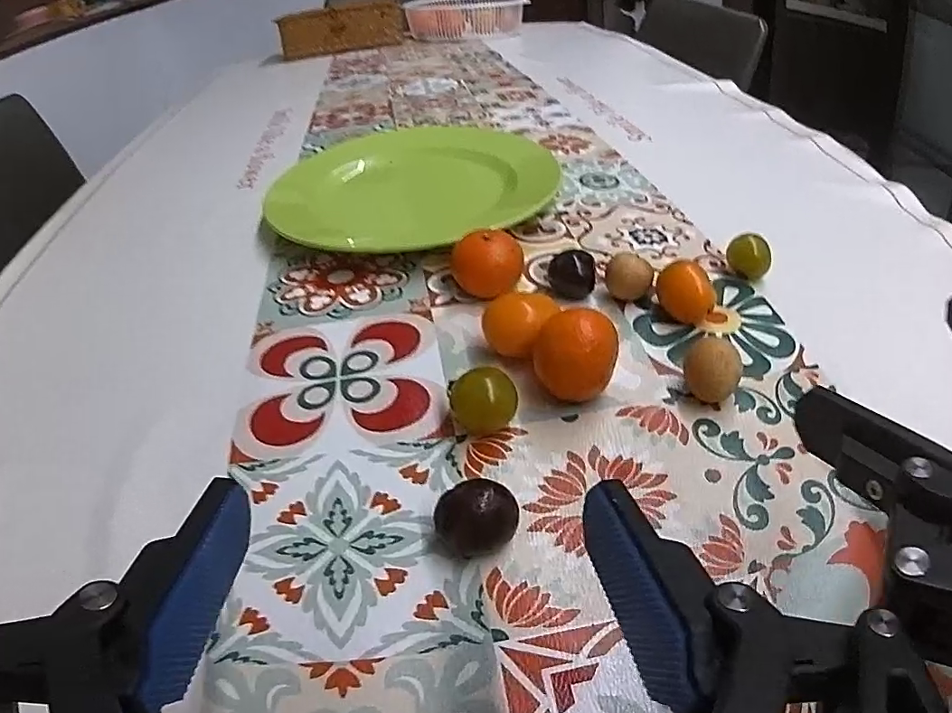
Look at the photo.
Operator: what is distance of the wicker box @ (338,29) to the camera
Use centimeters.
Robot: 99.2
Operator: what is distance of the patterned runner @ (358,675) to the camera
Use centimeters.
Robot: 15.4
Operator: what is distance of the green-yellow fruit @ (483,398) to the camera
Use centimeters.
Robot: 21.7
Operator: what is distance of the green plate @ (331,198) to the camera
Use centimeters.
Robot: 41.7
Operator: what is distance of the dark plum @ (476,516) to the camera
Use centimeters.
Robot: 17.7
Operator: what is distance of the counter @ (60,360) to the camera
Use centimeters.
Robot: 30.7
